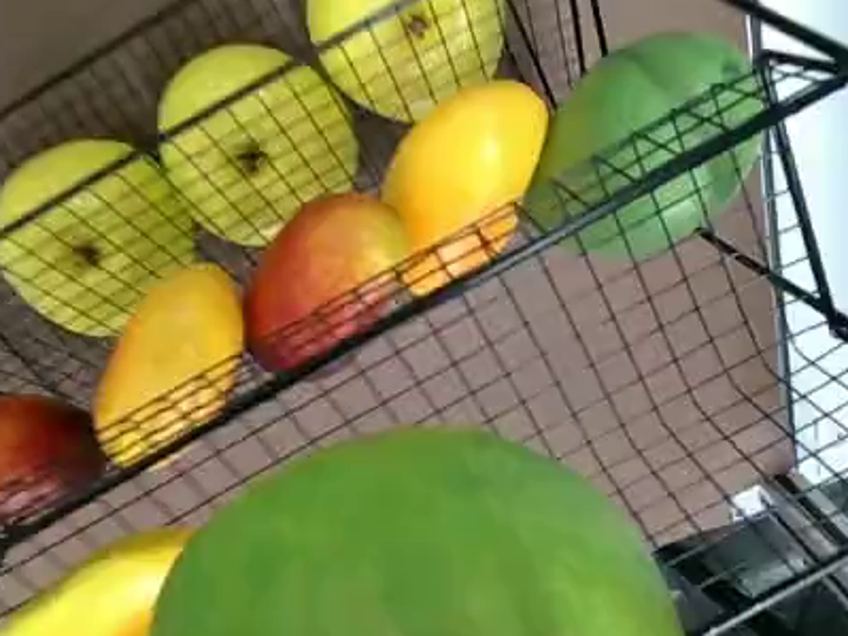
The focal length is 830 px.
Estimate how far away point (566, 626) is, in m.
0.099
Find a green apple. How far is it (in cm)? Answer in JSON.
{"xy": [275, 149], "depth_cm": 44.6}
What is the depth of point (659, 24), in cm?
54.0
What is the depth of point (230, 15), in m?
0.487
